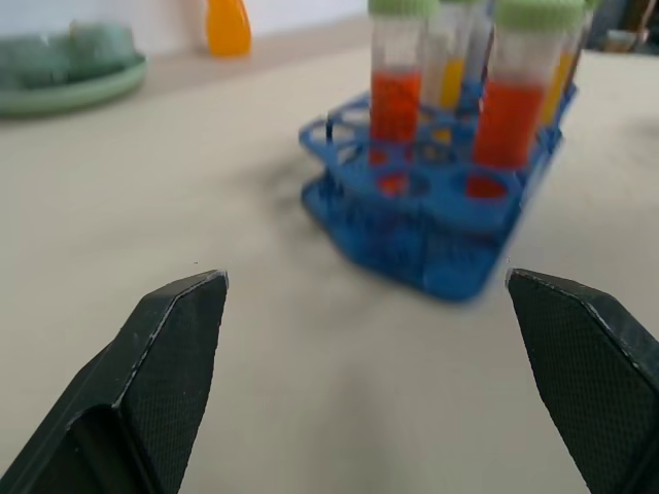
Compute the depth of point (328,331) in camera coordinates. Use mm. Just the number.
177
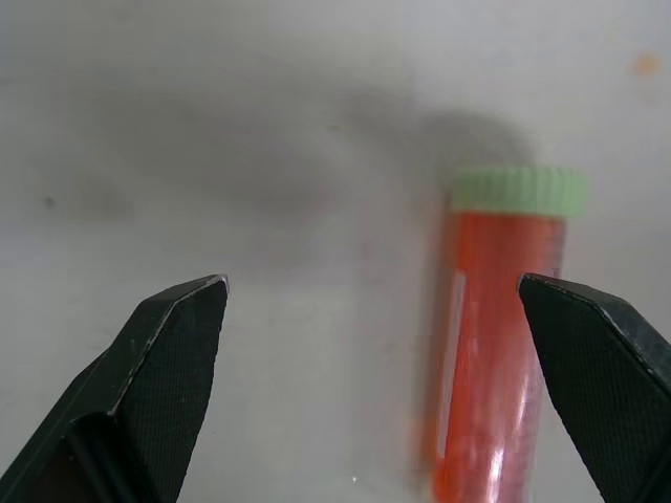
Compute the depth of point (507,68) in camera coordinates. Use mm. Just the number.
135
